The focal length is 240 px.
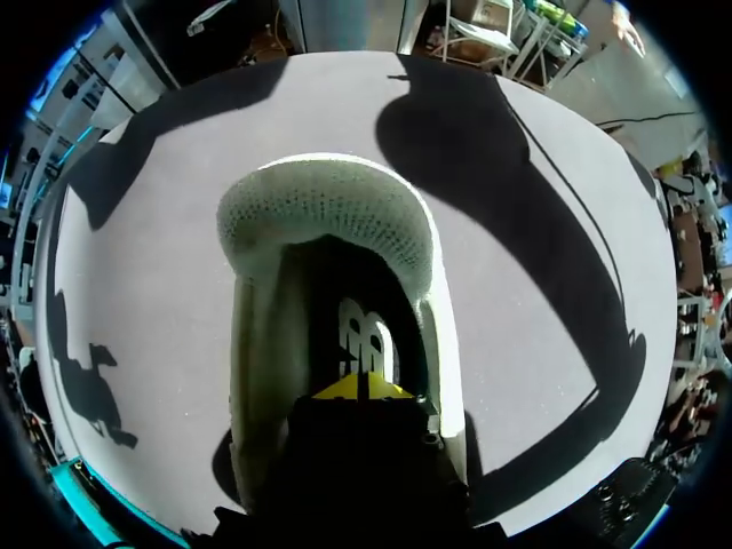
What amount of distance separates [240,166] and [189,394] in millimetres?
188

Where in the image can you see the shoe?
(326, 217)

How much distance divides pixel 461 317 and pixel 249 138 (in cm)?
21.9

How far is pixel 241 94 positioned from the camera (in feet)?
0.559

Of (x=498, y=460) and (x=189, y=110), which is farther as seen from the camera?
(x=189, y=110)

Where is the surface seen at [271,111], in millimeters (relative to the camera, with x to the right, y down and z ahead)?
(-83, -152, 168)

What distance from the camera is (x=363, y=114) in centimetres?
16.9

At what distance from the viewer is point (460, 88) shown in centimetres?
17.9

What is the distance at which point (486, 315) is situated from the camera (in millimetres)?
154

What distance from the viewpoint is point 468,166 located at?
167 mm

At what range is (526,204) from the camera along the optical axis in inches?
6.52

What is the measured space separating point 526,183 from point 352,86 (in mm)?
183

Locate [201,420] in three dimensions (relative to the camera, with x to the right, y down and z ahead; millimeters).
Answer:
(-131, 113, 138)

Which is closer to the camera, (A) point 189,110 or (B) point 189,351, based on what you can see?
(B) point 189,351

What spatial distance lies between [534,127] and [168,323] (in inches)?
15.96

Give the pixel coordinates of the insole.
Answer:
(363, 341)

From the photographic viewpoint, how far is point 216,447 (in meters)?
0.136

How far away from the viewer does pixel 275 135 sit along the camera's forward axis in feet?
0.540
